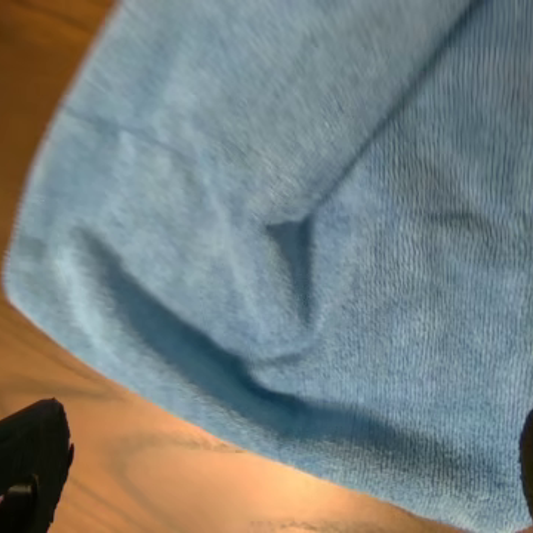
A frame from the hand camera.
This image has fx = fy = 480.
How far left or right of the fingertips is the cloth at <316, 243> (cm)? Positive means left. -1.1
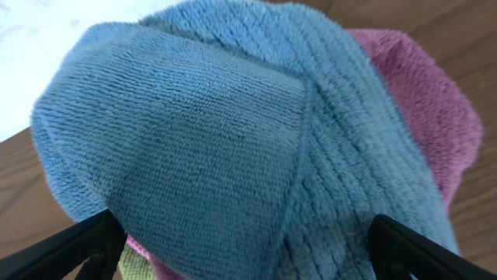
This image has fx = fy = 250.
How far left or right of the fingertips is the cloth at <220, 128> (cm)? Use signs: + is left. 1.0
